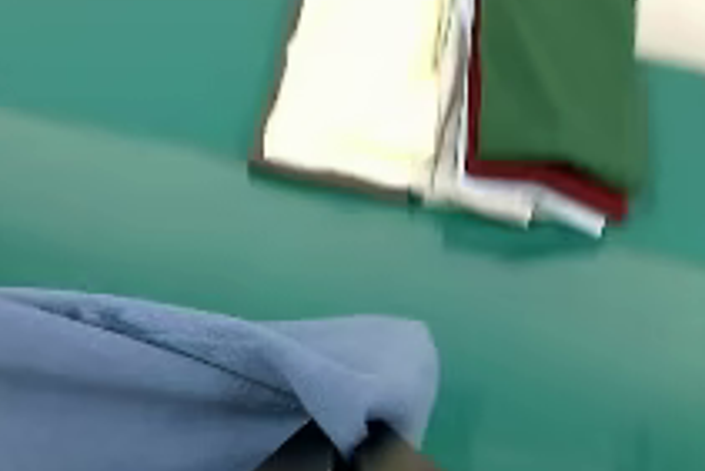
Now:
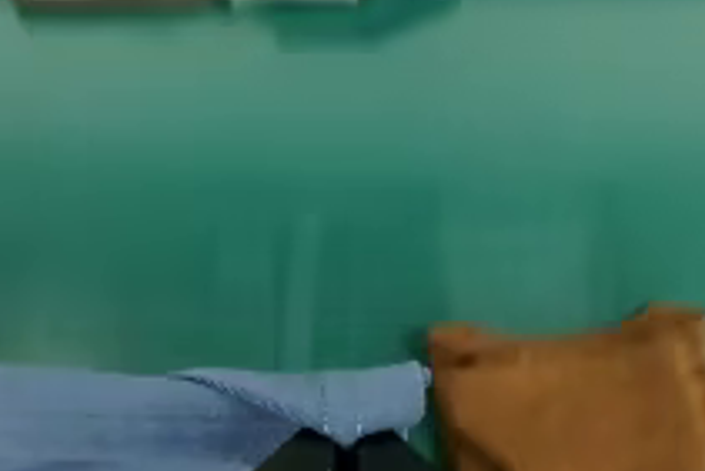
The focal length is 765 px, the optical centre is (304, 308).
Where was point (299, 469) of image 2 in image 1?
on the gripper
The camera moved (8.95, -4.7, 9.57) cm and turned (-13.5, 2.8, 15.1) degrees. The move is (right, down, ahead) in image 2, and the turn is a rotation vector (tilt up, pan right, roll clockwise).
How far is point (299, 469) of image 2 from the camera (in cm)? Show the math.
Match in image 1: it moves with the camera, so can't triangulate
Depth by eye ≈ 13.2 cm
